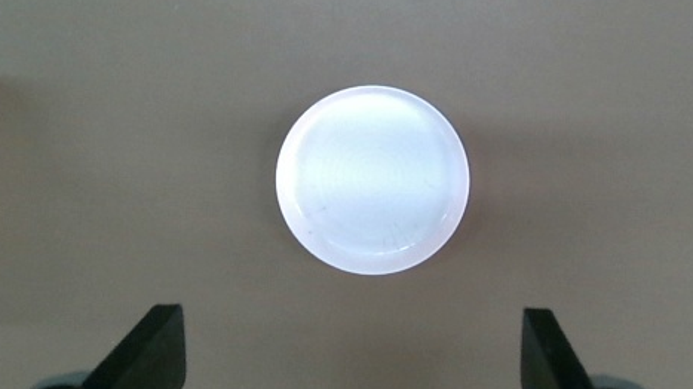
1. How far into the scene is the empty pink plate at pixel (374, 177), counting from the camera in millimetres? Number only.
563
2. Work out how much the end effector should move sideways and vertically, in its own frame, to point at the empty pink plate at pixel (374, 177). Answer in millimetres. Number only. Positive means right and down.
[-7, 49]
